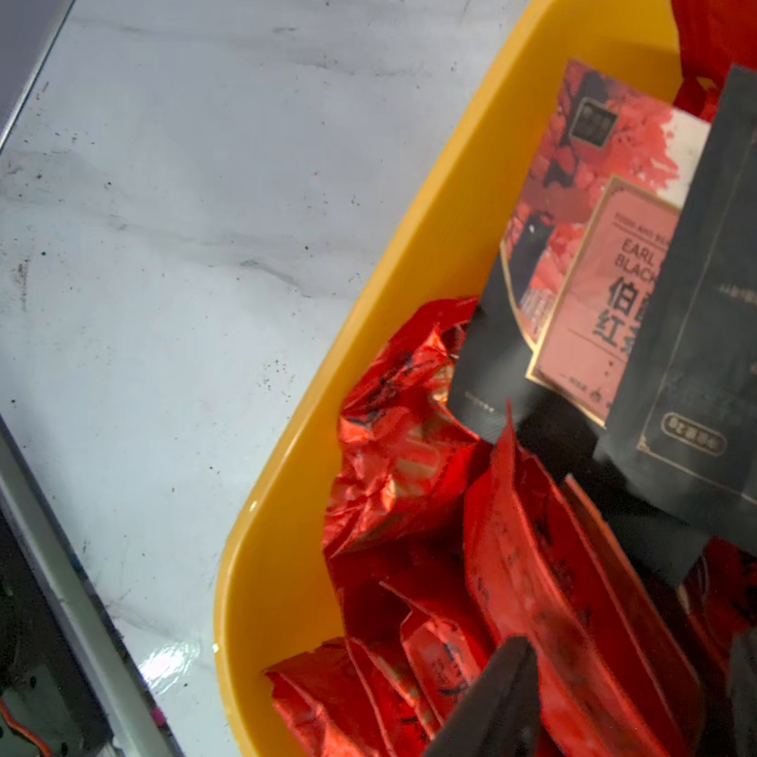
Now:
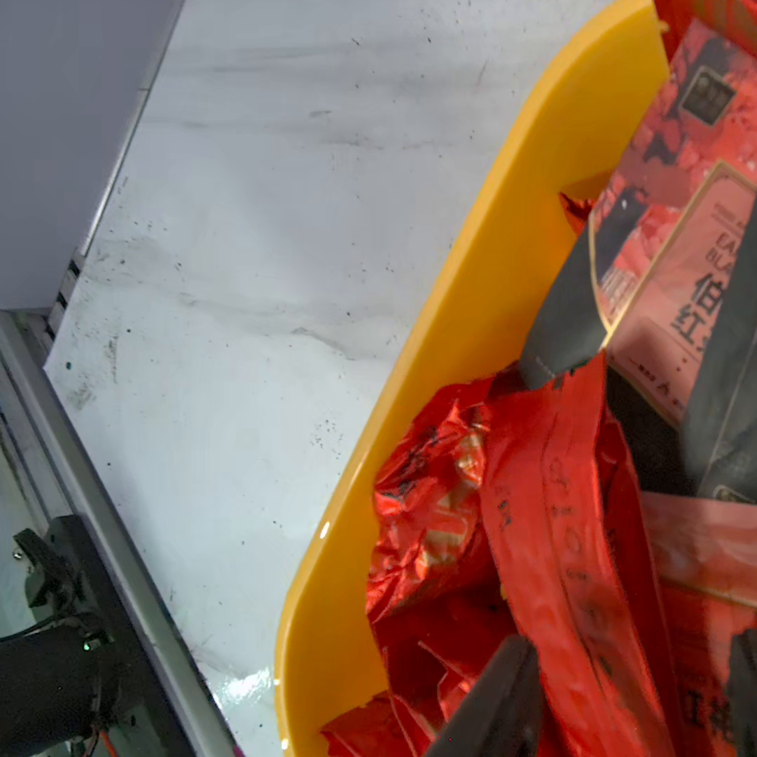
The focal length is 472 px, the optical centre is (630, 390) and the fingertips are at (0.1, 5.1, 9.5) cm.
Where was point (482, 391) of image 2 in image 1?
[463, 315]
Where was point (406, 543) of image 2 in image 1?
[372, 472]
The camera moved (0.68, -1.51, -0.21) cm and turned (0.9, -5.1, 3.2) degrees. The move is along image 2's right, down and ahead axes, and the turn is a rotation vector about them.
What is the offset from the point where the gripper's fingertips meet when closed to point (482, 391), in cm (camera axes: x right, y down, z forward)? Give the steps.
In image 1: (463, 315)
Lens distortion: small
Corrected for the turn = (463, 315) rotated by (-0.9, 5.1, -3.2) degrees = (506, 333)
Disparity in y = 333 − 391 = -58 px
Pixels from centre = 333 − 390 = -57 px
Depth = (focal length × move down − pixels from centre × move ahead) ÷ disparity = (472 × (-1.51) − (-57) × (-0.21)) ÷ (-58) = (-712.72 − 11.97) ÷ (-58) = -724.69 ÷ (-58) = 12.5 cm
Right of the camera = (x − centre x) × depth ÷ focal length = (482 − 630) × 12.5 ÷ 472 = -3.9 cm
Down from the camera = (y − centre y) × depth ÷ focal length = (391 − 390) × 12.5 ÷ 472 = 0.0 cm
From the fingertips = (right, down, depth) − fingertips = (-3.9, 0.0, 12.5) − (0.1, 5.1, 9.5) = (-4.0, -5.1, 3.0) cm
Between the fingers? no
